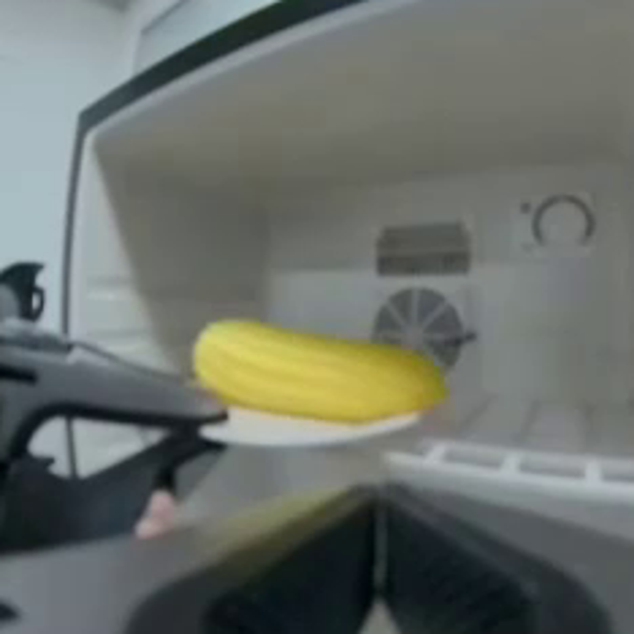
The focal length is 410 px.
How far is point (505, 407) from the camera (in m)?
0.279
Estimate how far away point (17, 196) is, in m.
1.367
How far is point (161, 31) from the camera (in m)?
1.503
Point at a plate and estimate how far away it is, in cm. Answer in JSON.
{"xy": [312, 426], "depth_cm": 19.0}
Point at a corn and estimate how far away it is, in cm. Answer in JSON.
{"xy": [312, 372], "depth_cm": 20.9}
